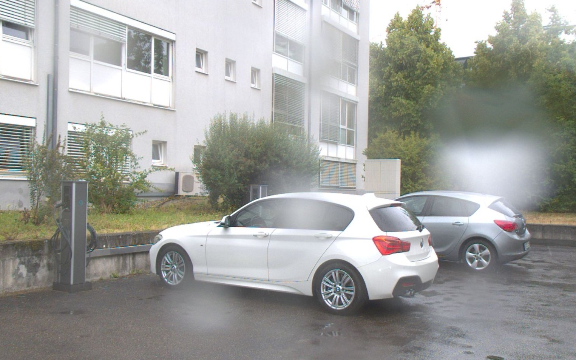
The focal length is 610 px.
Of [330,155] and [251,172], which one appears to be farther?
[330,155]

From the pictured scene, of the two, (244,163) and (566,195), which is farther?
(566,195)

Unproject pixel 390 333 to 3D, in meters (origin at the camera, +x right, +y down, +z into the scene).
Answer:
(1.21, 1.73, 7.14)

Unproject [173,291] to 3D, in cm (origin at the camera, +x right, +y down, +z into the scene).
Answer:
(-165, 153, 876)

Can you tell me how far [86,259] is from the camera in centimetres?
863

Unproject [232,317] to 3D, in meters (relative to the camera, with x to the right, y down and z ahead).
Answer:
(-0.67, 1.56, 7.24)

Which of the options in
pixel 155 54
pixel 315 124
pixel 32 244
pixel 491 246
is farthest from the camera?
pixel 315 124

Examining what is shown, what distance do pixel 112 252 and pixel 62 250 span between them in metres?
1.26

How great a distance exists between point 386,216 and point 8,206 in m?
10.1

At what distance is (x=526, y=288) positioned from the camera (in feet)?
32.0

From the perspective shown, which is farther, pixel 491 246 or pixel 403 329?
pixel 491 246

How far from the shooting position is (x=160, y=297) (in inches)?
324

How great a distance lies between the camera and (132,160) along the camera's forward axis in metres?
14.5

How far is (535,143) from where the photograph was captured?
2398 centimetres

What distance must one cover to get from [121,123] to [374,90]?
2595cm

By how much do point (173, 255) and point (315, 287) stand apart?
2.33 m

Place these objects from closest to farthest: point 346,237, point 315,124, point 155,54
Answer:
point 346,237
point 155,54
point 315,124

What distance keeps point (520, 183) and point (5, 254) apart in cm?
2153

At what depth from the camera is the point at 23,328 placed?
636cm

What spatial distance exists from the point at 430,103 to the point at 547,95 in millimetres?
14919

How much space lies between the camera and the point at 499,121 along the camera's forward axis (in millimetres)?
25682

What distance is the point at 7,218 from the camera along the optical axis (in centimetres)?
1164

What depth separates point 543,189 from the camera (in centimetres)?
2420
